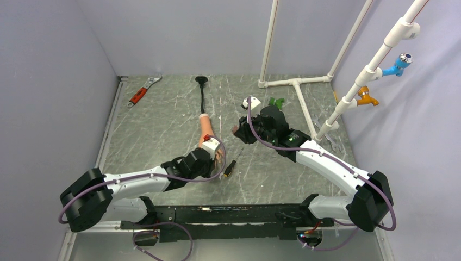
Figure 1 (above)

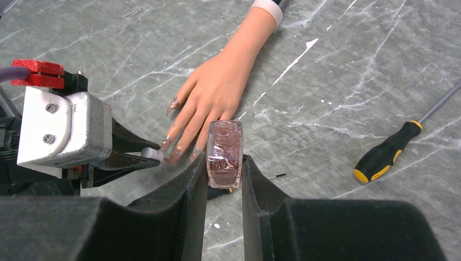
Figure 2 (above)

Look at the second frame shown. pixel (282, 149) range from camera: 32.9 cm.
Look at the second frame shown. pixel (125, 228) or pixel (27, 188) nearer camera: Pixel (125, 228).
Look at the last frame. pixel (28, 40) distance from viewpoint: 44.8 cm.
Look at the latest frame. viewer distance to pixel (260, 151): 33.3 cm.
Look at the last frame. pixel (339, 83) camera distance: 33.5 cm.
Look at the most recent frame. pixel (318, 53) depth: 35.0 cm.
